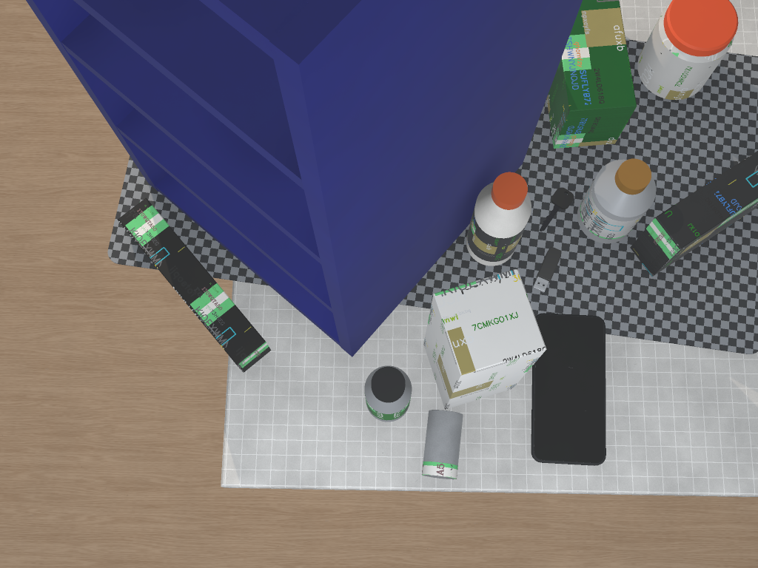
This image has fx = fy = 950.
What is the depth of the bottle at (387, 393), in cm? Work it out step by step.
Real span ≈ 4.1 cm
Edges: (365, 393), (411, 393)
Span in the image = 411 - 365 = 46 px
Distance = focal length · real span / span in the image = 950 · 4.1 / 46 = 84.7 cm
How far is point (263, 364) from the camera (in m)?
0.935
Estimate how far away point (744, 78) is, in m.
1.009
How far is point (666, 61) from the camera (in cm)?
93.9
